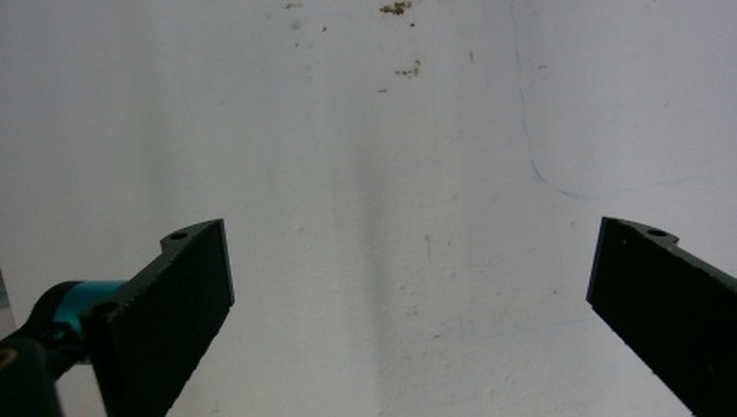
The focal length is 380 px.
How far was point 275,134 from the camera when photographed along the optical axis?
20.7cm

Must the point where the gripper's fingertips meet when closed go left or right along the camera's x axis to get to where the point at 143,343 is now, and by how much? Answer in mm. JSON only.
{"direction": "left", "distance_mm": 48}

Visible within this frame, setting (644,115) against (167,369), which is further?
(644,115)

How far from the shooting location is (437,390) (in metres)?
0.225

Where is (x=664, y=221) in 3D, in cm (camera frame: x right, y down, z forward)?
(17.2, 0.8, 21.8)

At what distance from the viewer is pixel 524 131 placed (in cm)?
21.0

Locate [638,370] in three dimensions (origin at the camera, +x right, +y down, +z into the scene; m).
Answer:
(0.164, 0.099, 0.227)

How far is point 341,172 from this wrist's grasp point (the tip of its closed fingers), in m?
0.103

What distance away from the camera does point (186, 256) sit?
7.9cm

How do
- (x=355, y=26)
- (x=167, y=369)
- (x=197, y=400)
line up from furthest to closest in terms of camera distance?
(x=197, y=400) > (x=355, y=26) > (x=167, y=369)

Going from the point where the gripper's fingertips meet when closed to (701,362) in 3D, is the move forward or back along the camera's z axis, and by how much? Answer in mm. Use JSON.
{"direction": "back", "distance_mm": 45}

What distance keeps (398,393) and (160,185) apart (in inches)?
7.18

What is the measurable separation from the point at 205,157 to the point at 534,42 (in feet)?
0.624

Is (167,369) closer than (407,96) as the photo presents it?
Yes

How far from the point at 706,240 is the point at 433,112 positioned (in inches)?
7.00

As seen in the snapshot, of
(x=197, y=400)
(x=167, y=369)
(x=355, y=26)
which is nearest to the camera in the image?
(x=167, y=369)

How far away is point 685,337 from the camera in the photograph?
7.0cm

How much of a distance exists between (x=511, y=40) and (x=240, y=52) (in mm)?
147

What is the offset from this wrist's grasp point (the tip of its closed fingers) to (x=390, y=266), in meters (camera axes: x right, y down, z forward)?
(0.004, 0.027, 0.104)

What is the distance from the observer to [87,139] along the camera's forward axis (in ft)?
0.670

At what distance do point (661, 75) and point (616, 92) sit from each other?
0.088ft

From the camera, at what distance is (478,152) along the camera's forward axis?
0.211 metres

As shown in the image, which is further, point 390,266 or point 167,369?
point 390,266

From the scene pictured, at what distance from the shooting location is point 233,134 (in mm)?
206

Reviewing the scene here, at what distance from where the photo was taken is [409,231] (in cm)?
21.4

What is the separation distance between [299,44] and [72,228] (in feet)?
0.533

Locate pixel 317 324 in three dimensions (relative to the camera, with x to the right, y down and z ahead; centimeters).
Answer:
(-2.9, 6.7, 21.9)
